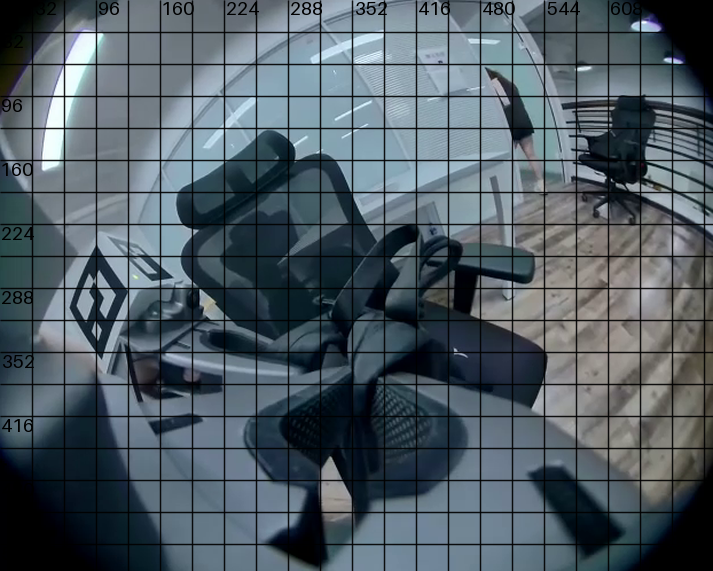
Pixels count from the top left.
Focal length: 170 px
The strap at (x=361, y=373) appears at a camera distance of 3.8 inches.
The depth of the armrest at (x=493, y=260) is 10.8 inches.
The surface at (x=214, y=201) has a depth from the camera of 14.4 inches.
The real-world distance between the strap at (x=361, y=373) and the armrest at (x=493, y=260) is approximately 12.9 inches.
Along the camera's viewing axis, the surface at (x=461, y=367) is 12.9 inches out.
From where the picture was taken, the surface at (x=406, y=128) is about 42.4 inches away.
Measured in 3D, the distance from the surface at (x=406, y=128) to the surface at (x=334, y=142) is 23.6 inches.
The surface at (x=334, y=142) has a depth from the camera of 45.6 inches.
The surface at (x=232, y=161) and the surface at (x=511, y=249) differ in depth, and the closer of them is the surface at (x=511, y=249).
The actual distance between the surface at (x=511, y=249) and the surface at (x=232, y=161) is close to 29.6 inches.
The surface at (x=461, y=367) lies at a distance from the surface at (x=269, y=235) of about 22.6 inches.
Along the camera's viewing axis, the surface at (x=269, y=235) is 17.0 inches out.
